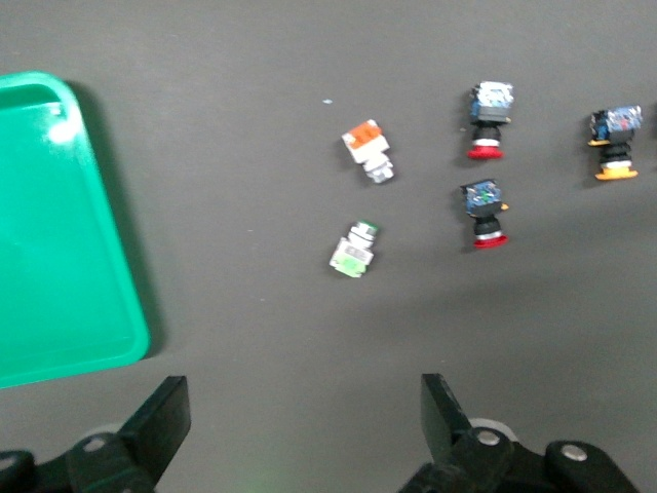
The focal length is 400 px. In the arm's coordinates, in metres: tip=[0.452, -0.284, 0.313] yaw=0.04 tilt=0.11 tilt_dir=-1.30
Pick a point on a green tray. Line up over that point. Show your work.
Green tray: pixel (104, 349)
Spot straight below the gripper: (316, 252)
Gap right in the picture ≈ -0.262 m
Gap up in the picture ≈ -0.111 m
Picture right, in the arm's axes = (cos(yaw), sin(yaw)) = (cos(0.04), sin(0.04)) = (0.999, 0.040)
Picture up, in the arm's axes = (-sin(yaw), cos(yaw)) = (-0.040, 0.999)
Move = gap right × picture right + gap up × picture up = -0.262 × (0.999, 0.040) + (-0.111) × (-0.040, 0.999) = (-0.257, -0.121) m
Target = tip + move = (0.452, -0.284) + (-0.257, -0.121) = (0.195, -0.405) m
Length of the move = √((-0.257)² + (-0.121)²) = 0.284 m
Lined up already (within 0.02 m)? 0.284 ≥ 0.02, so no
